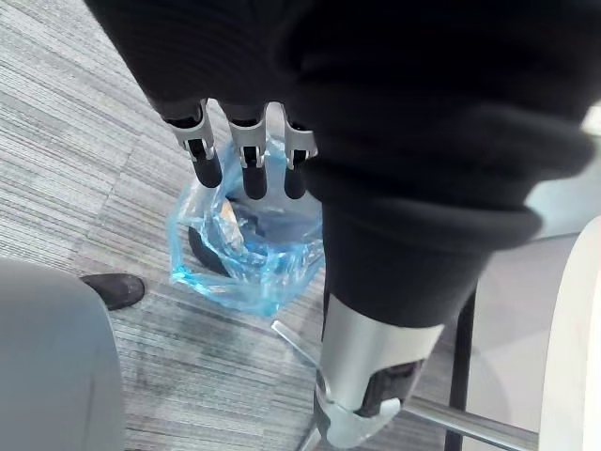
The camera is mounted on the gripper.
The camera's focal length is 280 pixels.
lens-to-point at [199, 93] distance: 74 millimeters.
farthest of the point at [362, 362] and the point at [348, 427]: The point at [348, 427].
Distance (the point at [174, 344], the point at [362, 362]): 563 millimeters.
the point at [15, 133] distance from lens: 477 millimeters.
